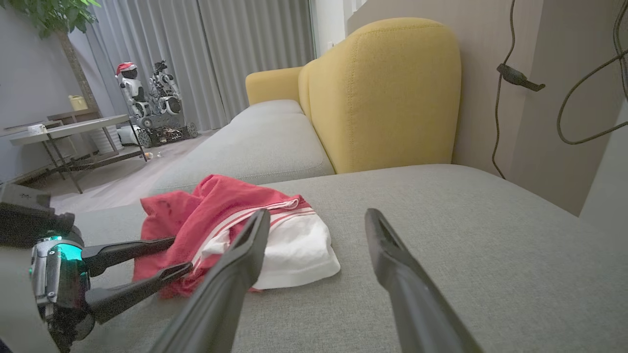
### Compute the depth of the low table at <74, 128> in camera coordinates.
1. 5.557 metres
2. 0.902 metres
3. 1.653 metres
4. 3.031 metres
3

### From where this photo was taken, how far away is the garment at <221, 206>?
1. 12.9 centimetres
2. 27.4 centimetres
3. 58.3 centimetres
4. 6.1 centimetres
2

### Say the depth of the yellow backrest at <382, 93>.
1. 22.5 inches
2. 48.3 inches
1

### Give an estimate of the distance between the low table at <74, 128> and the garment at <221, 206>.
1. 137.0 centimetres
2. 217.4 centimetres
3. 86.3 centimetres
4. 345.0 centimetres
2

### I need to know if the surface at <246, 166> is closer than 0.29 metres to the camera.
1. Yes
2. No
2

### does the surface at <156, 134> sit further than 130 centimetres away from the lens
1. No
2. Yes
2

